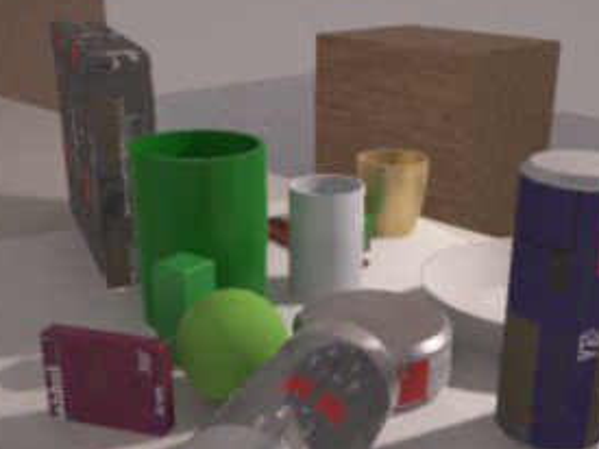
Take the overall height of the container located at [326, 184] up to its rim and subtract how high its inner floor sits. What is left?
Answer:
0.07 m
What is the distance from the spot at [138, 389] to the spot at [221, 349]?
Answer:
0.04 m
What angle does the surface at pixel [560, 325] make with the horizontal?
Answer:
90°
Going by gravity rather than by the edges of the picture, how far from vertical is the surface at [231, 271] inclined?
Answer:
1°
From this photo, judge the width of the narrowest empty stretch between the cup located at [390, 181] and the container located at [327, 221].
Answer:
0.08 m
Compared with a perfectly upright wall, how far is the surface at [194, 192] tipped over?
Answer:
0°
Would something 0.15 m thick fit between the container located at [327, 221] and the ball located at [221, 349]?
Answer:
no
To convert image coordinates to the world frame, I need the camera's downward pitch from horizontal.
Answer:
18°
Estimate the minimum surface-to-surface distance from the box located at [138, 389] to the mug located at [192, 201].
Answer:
0.09 m
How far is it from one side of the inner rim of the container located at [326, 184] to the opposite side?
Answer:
0.05 m
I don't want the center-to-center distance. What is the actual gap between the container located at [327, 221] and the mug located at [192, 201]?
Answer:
0.02 m
